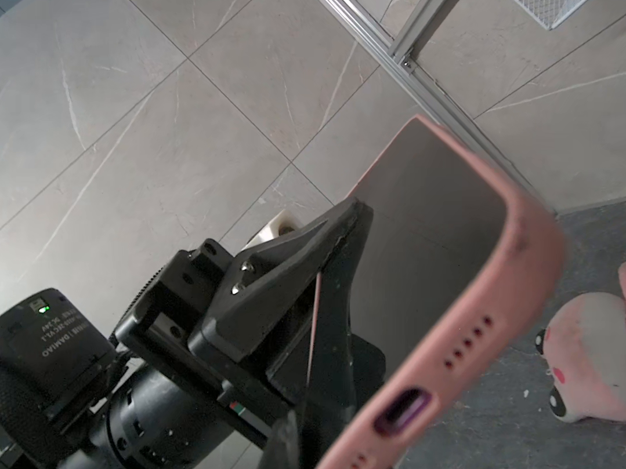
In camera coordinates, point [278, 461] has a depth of 7.1 cm.
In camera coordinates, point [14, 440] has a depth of 19.1 cm.
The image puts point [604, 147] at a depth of 57.4 cm.
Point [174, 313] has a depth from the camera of 17.9 cm.
